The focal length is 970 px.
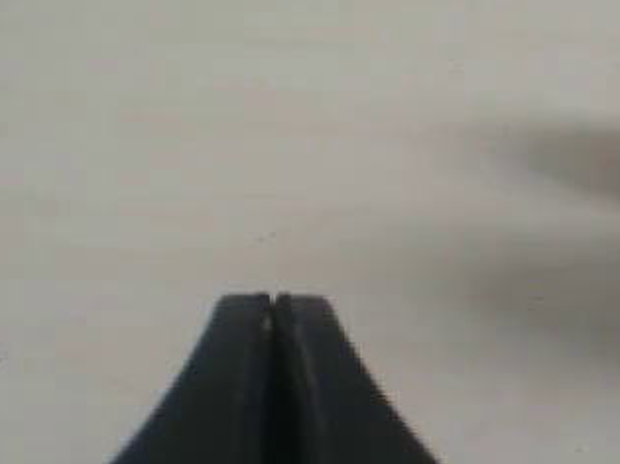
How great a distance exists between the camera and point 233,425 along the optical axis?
87mm

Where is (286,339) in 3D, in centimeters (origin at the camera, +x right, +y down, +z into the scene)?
(-0.3, 1.1, 10.4)

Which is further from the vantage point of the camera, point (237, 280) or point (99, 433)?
point (237, 280)

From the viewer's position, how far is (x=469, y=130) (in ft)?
1.45

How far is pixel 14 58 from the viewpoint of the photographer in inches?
18.36

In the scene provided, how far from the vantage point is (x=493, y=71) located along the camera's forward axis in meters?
0.48

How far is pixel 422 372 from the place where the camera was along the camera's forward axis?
33.9cm

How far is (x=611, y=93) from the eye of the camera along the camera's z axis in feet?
1.54

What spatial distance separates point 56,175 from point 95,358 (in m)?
0.10

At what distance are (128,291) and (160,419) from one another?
27.6 cm

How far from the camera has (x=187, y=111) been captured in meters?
0.44

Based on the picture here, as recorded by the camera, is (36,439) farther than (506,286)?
No

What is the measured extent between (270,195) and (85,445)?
0.434 feet

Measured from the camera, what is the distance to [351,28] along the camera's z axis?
0.50 m

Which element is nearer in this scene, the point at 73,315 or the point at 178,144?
the point at 73,315

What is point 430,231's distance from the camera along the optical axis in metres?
0.39

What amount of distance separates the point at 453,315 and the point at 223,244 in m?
0.09

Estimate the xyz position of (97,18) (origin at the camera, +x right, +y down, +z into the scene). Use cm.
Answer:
(-11.2, -11.2, 49.6)

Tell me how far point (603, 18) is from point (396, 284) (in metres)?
0.24

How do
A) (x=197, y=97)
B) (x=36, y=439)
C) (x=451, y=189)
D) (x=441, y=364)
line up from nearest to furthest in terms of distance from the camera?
(x=36, y=439)
(x=441, y=364)
(x=451, y=189)
(x=197, y=97)

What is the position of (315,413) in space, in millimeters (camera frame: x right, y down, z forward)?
(0, 16, 90)

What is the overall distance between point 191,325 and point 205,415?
263 millimetres

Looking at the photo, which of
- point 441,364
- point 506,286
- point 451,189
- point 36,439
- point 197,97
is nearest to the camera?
point 36,439
